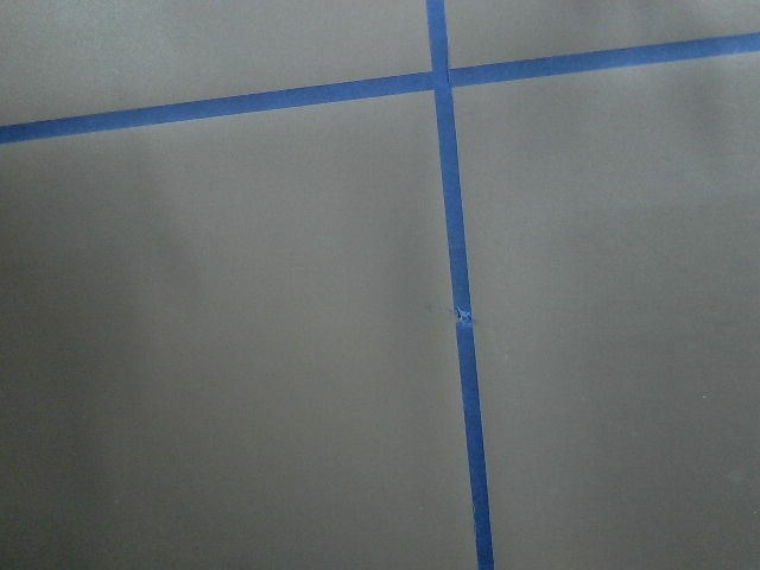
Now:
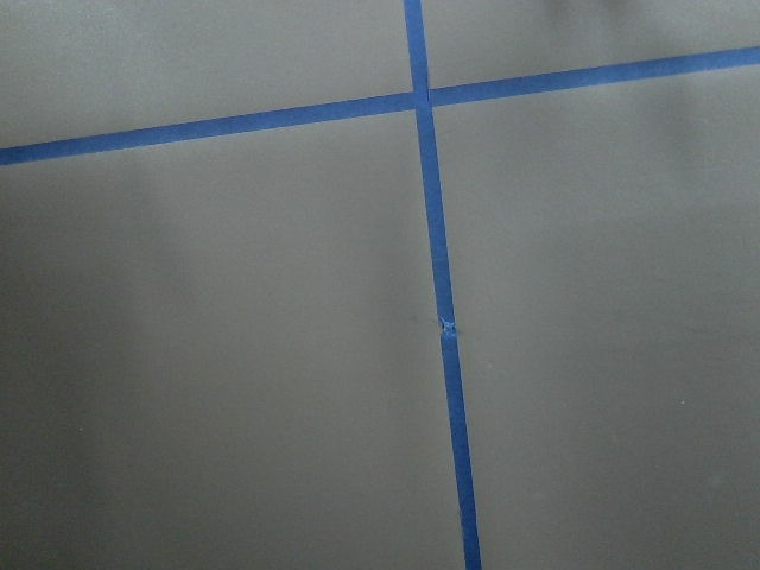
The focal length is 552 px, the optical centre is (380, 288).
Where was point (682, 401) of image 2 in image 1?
[703, 396]
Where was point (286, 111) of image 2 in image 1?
[300, 90]
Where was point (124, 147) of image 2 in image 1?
[130, 126]
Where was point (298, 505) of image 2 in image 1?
[307, 497]
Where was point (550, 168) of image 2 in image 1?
[573, 152]
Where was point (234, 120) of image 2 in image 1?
[245, 99]
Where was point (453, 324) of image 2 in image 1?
[469, 314]
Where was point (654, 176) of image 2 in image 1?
[681, 163]
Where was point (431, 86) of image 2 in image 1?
[451, 65]
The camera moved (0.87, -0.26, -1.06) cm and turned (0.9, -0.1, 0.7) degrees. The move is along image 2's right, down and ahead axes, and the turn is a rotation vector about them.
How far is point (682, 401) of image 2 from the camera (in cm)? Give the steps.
Match in image 1: (703, 396)
Lens distortion: small
Corrected for the turn = (703, 396) rotated by (-0.9, 0.1, -0.7) degrees = (707, 401)
Disparity in x = 707 − 682 = 25 px
Pixels from centre = 707 − 380 = 327 px
Depth = (focal length × move right − pixels from centre × move ahead) / disparity = (552 × 0.87 − 327 × (-1.06)) / 25 = (480.24 − (-346.62)) / 25 = 826.86 / 25 = 33.1 cm
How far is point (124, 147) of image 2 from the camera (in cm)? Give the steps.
Match in image 1: (130, 126)
Lens distortion: small
Corrected for the turn = (130, 126) rotated by (-0.9, 0.1, -0.7) degrees = (130, 139)
Disparity in y = 139 − 147 = -8 px, too small to triangulate
Depth ≈ 32.8 cm
